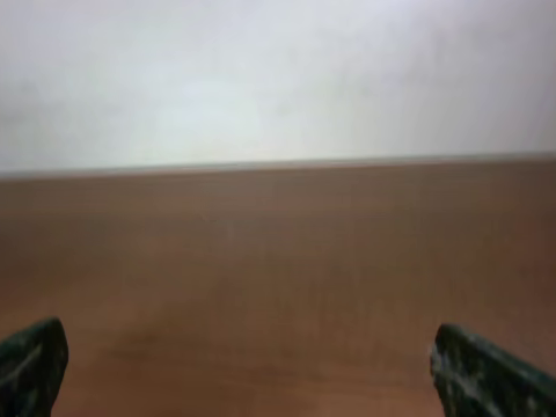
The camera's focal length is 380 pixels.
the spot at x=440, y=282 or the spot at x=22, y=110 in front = spot at x=440, y=282
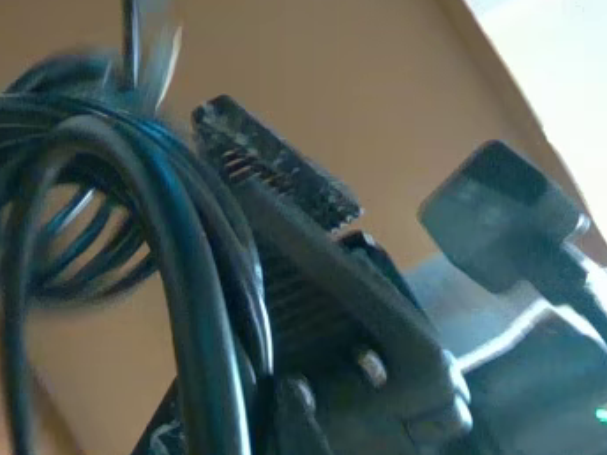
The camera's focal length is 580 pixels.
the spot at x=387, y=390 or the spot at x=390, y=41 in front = spot at x=387, y=390
